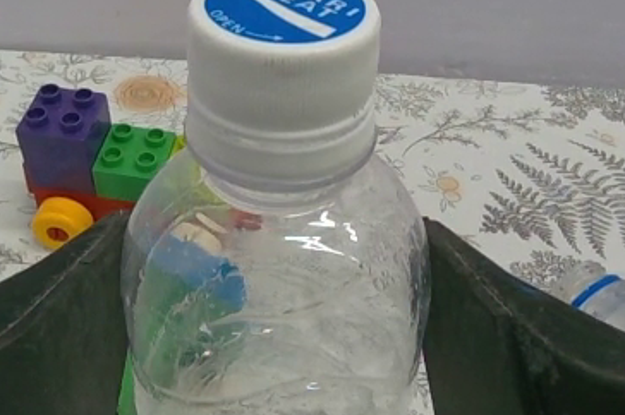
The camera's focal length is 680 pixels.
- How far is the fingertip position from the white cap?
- 6.7 cm
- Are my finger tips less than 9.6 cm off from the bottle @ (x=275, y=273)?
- Yep
